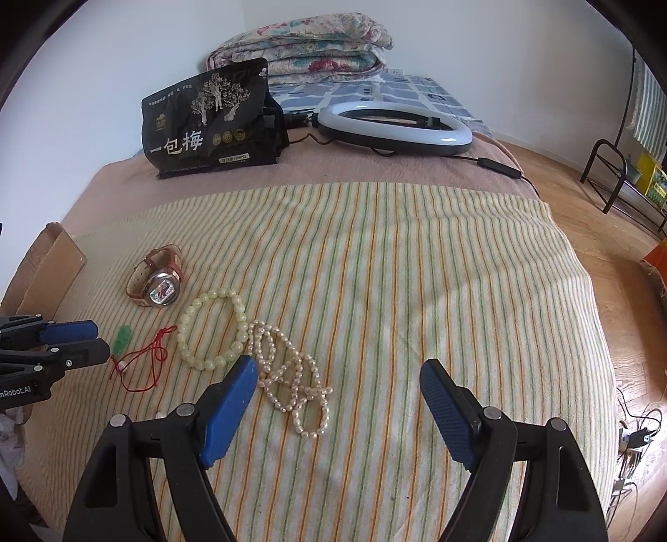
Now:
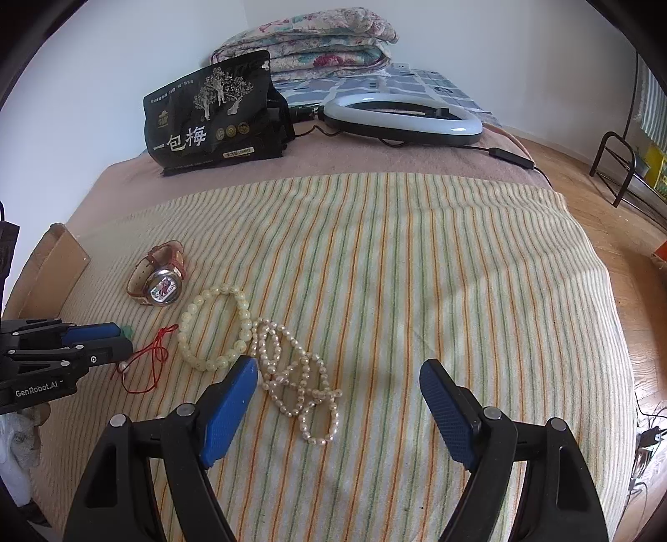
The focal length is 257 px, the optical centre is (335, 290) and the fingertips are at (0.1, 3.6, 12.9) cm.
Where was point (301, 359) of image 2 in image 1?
[294, 359]
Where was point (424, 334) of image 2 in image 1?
[408, 337]
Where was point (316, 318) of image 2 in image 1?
[308, 321]
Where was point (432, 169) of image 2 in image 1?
[421, 179]
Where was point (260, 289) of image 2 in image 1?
[256, 293]
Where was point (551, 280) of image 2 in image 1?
[531, 287]
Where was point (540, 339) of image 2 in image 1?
[519, 342]
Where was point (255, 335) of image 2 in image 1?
[251, 336]
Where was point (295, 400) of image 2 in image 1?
[289, 397]
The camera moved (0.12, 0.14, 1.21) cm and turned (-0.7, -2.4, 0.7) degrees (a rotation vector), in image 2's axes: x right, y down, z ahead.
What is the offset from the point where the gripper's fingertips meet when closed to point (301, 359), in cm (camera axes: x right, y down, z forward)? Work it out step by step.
Same point in image 1: (294, 359)
Lens distortion: small
With the camera's turn undone = (294, 359) rotated by (0.7, 2.4, -0.7) degrees = (306, 356)
Parallax in x = 306 - 301 = 5 px, too small to triangulate
Depth ≈ 13.7 cm
Right of the camera = (x - centre x) × depth / focal length = (301 - 335) × 13.7 / 257 = -1.8 cm
Down from the camera = (y - centre y) × depth / focal length = (359 - 290) × 13.7 / 257 = 3.7 cm
Offset = (right, down, depth) - fingertips = (-1.8, 3.7, 13.7) - (0.1, 3.6, 12.9) = (-1.9, 0.1, 0.8) cm
Between the fingers? maybe
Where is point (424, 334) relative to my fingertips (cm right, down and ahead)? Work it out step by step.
Same point in image 1: (408, 337)
Lens distortion: small
With the camera's turn undone = (408, 337) rotated by (0.7, 2.4, -0.7) degrees = (420, 333)
Parallax in x = 420 - 424 = -4 px, too small to triangulate
Depth ≈ 13.9 cm
Right of the camera ≈ 5.1 cm
Down from the camera ≈ 2.6 cm
Offset = (right, down, depth) - fingertips = (5.1, 2.6, 13.9) - (0.1, 3.6, 12.9) = (5.0, -1.0, 1.0) cm
Between the fingers? maybe
